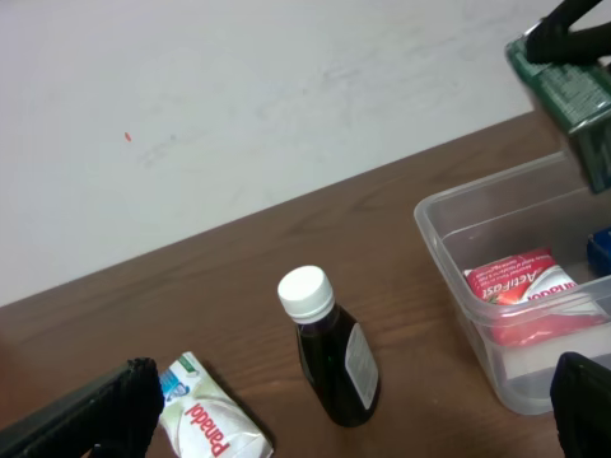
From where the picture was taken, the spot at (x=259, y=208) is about 63.3 centimetres away.
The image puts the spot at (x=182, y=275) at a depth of 55.4 centimetres.
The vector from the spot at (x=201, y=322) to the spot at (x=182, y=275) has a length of 12.2 centimetres.
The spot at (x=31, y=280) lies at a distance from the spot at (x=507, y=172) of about 69.2 centimetres.
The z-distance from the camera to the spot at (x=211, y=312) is 45.8 centimetres.
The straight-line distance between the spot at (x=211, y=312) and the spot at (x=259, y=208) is 21.5 centimetres.
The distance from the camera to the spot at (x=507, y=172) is 28.7 centimetres.
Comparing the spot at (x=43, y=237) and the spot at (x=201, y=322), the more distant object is the spot at (x=43, y=237).
